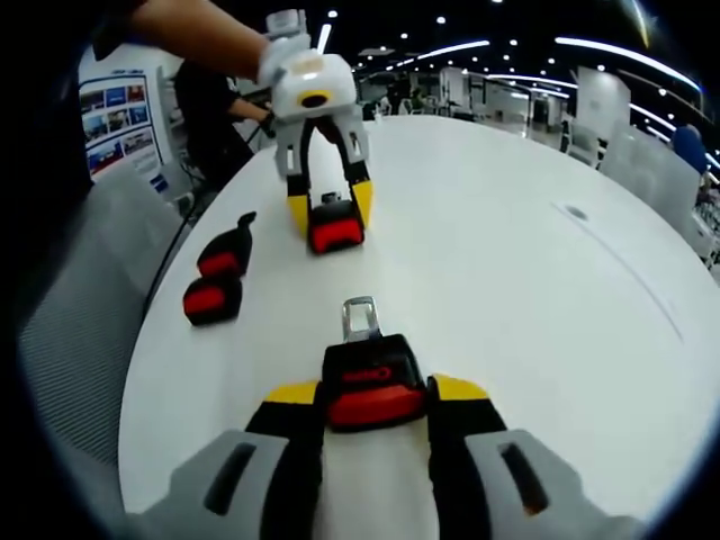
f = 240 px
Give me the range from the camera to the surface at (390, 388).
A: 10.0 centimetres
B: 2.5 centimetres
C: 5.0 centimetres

A

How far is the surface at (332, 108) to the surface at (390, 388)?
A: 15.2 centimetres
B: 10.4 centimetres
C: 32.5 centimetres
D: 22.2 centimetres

D

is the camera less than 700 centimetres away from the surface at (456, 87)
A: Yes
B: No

A

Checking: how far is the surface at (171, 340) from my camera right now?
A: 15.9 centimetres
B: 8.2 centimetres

A

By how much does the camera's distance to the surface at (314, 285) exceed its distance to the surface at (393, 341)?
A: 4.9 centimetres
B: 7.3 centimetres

B

